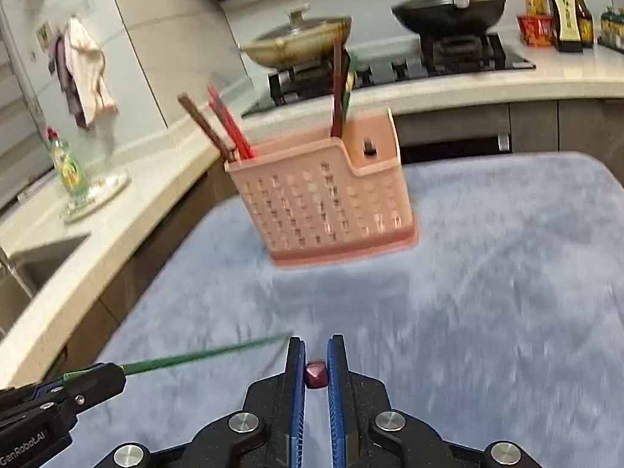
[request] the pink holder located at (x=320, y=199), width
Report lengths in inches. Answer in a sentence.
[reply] The pink holder located at (x=320, y=199) is roughly 7.0 in across.
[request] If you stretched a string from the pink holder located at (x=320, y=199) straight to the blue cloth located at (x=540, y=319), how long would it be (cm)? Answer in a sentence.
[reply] Taking depth into account, the pink holder located at (x=320, y=199) and the blue cloth located at (x=540, y=319) are 25.1 cm apart.
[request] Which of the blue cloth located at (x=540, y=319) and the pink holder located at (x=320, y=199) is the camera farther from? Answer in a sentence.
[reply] Between the pink holder located at (x=320, y=199) and the blue cloth located at (x=540, y=319), the one that lies farther from the camera is the pink holder.
